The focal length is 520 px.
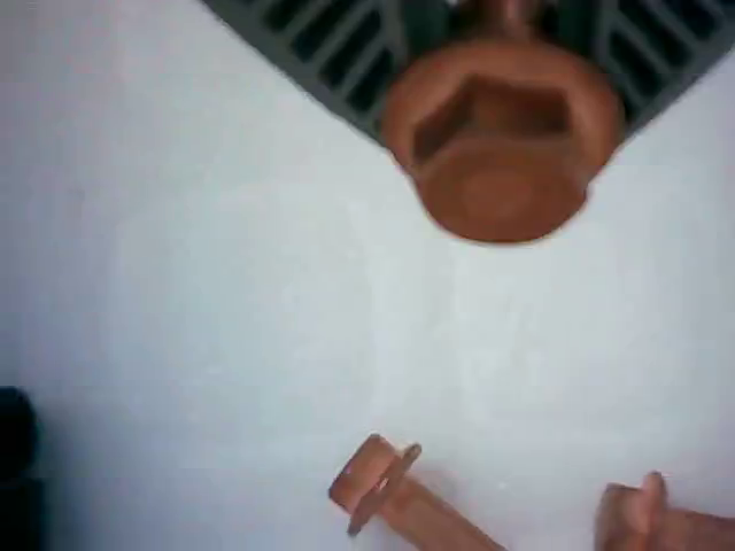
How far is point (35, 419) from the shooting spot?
0.251 m

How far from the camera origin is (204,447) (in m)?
0.253

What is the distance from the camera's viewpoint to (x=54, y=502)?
265mm

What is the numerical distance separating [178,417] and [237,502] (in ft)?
0.178

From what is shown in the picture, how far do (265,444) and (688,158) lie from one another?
223mm

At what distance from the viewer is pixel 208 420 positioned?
249 millimetres

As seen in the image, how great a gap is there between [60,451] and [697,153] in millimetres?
316

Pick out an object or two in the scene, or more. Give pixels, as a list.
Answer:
- copper bolt (500, 150)

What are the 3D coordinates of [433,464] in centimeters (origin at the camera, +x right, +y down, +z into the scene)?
(3.8, 9.5, 25.5)

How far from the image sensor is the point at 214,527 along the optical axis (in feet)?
0.877

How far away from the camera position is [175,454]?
0.836ft

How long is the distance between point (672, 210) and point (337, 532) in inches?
8.58

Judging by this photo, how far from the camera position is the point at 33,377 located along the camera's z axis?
244 mm

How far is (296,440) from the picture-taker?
252 millimetres

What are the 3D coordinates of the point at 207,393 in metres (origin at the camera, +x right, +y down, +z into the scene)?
(-0.069, 0.058, 0.245)
